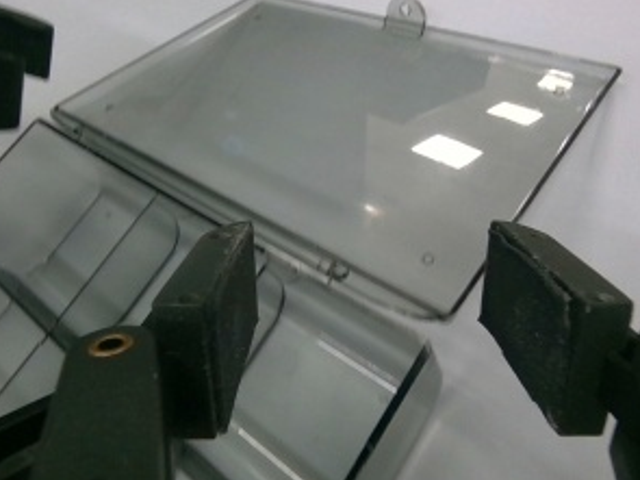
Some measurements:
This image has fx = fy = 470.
Operator: Of the spot at (541, 194) and the spot at (24, 205), is the latter farther from the camera? Reply YES or NO.
Robot: YES.
Operator: the depth at the spot at (532, 455)?
Robot: Approximately 124 mm.
Operator: Distance from camera to the spot at (207, 142): does it exceed 400 mm? Reply YES or NO.
Robot: NO.
Operator: If I drew a straight line from the spot at (582, 257) to the spot at (541, 194), how long would it be?
Robot: Approximately 26 mm.
